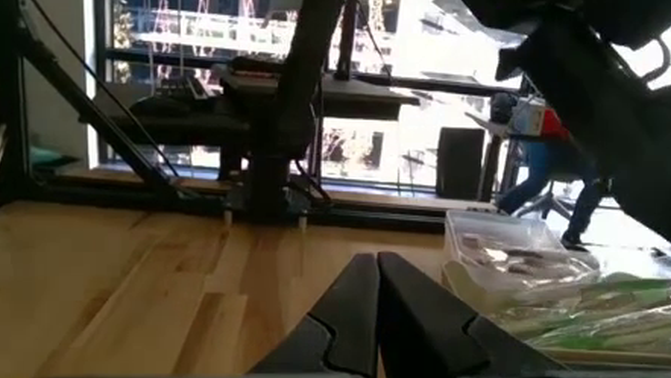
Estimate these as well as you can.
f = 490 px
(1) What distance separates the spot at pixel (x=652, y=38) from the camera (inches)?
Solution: 12.9 in from the camera.
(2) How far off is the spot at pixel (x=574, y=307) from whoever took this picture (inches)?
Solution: It's about 16.6 in away.
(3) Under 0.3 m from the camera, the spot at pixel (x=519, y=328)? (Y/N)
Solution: N
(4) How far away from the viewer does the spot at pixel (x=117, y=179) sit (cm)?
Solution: About 76.5 cm.
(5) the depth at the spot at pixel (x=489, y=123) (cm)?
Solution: Somewhere near 254.7 cm.
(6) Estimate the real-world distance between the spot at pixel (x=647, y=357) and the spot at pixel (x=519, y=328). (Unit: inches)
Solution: Around 3.7 in.
